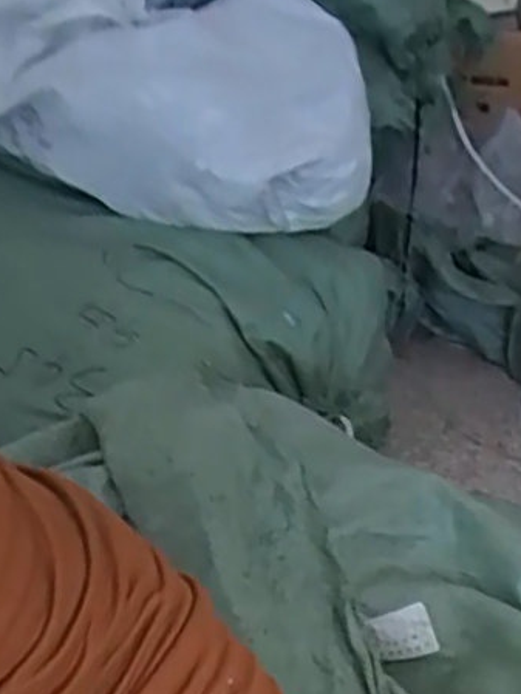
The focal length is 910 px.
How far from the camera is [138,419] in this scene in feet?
2.434

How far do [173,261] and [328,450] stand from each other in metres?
0.442

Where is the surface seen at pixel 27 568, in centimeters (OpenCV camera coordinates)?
(-7.6, 7.2, 29.6)

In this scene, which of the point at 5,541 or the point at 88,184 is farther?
the point at 88,184

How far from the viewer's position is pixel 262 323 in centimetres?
109.7

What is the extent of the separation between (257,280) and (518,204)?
636mm

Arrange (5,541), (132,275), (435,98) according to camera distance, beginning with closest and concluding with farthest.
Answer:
1. (5,541)
2. (132,275)
3. (435,98)

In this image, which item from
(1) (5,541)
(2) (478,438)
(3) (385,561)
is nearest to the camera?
(1) (5,541)

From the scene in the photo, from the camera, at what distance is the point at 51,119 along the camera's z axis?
1.181 meters

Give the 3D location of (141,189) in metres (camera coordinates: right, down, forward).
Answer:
(-0.148, -0.196, 1.164)

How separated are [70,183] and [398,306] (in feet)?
2.113

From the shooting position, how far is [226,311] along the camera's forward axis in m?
1.096

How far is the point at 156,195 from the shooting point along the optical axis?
116.2 centimetres

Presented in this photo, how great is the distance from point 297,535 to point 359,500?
0.218 feet

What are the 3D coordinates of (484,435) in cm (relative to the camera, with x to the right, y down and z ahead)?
(35.7, 14.0, 142.3)

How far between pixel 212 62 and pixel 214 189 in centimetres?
16.7

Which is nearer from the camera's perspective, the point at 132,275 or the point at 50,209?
the point at 132,275

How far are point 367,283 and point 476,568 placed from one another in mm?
589

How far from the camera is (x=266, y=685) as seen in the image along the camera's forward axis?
321 mm

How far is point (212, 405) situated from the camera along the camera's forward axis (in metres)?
0.757

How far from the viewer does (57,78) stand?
1.170m

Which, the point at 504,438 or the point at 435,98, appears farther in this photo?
the point at 435,98

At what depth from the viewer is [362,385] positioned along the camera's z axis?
1.154m
